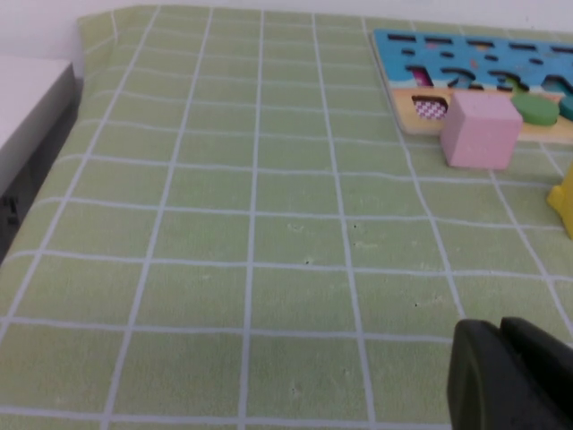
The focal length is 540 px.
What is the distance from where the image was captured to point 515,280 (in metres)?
0.270

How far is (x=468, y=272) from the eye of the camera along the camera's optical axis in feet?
0.891

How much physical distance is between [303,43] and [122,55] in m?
0.158

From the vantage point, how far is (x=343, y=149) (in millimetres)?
355

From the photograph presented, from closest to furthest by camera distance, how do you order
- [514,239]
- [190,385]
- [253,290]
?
1. [190,385]
2. [253,290]
3. [514,239]

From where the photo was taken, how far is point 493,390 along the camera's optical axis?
3.26 inches

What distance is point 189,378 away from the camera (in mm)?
211

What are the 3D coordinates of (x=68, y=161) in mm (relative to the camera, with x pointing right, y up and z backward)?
(-128, 34, -318)

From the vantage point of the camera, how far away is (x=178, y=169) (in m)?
0.322

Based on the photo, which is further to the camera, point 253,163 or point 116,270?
point 253,163

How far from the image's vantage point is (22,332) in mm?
220

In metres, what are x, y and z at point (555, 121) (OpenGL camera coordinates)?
(0.189, 0.070, -0.389)

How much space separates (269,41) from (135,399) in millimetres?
367

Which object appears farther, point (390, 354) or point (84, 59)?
point (84, 59)

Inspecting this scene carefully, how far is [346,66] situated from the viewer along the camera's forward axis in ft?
1.503

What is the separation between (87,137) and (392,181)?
0.190 m

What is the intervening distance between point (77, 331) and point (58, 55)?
44.7 centimetres

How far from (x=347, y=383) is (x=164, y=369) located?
72mm

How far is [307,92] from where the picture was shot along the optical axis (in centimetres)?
41.7

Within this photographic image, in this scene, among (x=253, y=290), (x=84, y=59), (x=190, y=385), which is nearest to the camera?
(x=190, y=385)

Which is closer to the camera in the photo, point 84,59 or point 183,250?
point 183,250

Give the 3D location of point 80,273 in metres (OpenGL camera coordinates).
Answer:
(-0.094, -0.024, -0.249)
